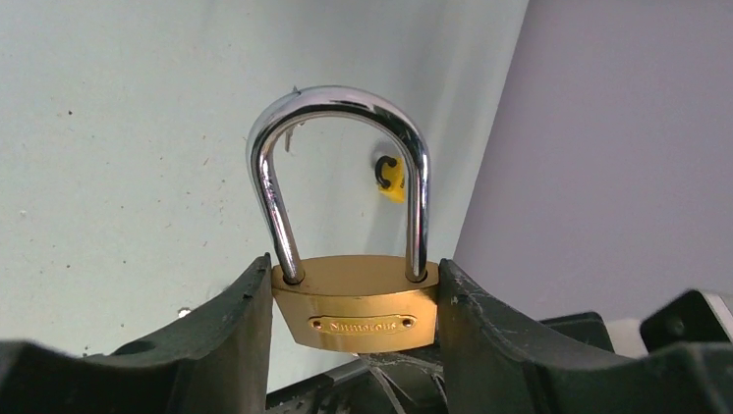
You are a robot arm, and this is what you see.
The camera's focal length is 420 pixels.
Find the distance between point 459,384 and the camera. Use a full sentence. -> Point 459,384 sits 111 millimetres from the camera.
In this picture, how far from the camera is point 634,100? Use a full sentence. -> From where the picture was taken, point 634,100 is about 719 millimetres away.
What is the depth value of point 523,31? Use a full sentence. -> The picture puts point 523,31 at a depth of 827 millimetres.
